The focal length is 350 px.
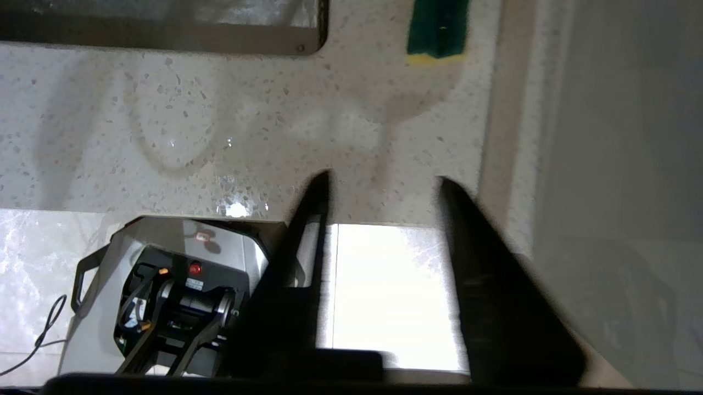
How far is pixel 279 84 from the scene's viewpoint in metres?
0.221

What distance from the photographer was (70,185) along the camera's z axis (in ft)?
0.737

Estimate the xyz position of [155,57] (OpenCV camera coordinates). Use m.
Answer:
(-0.123, -0.085, 0.215)

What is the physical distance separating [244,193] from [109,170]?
0.087 metres

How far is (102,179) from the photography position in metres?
0.225

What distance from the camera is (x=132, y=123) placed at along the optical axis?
220mm

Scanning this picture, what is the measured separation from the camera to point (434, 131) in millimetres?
231

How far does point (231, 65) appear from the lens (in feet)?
0.714

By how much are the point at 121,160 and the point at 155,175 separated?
0.074 ft

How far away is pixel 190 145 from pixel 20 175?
10.9 centimetres

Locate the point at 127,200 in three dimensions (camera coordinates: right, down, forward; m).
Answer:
(-0.149, 0.002, 0.229)

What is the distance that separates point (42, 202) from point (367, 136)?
215 mm

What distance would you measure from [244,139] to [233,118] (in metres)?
0.014

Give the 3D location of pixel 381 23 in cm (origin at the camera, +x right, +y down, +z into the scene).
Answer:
(1.6, -10.7, 21.7)

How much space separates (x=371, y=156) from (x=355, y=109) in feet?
0.104

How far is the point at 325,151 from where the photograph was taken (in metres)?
0.229

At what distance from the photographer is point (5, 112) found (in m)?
0.214

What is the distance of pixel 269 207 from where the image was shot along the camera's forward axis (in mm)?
235
